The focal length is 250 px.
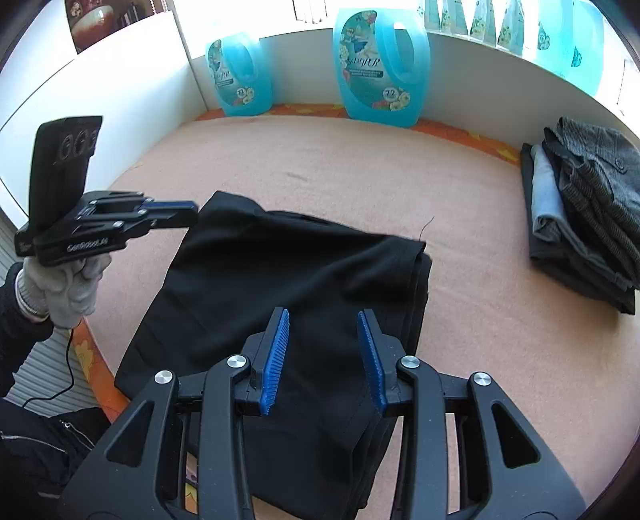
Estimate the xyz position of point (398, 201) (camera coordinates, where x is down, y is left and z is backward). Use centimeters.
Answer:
(-6.0, -8.9, -27.0)

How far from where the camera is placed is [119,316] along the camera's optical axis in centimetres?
21.8

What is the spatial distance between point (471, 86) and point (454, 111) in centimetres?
6.4

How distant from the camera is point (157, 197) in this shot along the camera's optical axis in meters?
0.354

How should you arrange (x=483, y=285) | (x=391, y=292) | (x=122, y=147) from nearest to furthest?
1. (x=391, y=292)
2. (x=483, y=285)
3. (x=122, y=147)

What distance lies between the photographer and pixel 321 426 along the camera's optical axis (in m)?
0.136

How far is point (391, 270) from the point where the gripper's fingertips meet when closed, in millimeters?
61

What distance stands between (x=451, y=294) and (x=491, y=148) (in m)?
0.314

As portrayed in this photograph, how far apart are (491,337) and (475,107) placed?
39.2cm

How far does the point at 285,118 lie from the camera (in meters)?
0.442

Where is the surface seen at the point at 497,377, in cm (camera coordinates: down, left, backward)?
(10.2, -14.6, -14.6)

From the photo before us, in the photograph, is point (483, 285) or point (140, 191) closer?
point (483, 285)

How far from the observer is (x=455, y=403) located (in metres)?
0.061

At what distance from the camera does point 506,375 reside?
0.474 feet

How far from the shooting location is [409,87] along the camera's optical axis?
314 millimetres

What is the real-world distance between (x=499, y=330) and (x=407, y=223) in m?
0.144

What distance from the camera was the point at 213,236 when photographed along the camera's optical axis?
0.213 meters

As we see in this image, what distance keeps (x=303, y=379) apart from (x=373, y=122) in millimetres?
407

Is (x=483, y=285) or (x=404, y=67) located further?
(x=404, y=67)

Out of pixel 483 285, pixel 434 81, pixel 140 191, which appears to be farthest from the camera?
pixel 140 191

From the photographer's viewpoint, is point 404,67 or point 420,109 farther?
point 420,109

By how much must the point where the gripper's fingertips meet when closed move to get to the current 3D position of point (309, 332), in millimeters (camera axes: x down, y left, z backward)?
(19, 9, -39)

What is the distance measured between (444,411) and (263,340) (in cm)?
6.8

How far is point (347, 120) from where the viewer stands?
15.73 inches

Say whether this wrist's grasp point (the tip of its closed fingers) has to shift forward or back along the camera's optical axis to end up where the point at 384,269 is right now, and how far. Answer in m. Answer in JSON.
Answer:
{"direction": "forward", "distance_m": 0.034}

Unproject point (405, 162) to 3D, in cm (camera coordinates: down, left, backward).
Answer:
(-12.6, -11.7, -31.2)

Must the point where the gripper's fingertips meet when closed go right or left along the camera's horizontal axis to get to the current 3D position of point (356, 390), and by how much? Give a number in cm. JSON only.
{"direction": "right", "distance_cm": 2.2}
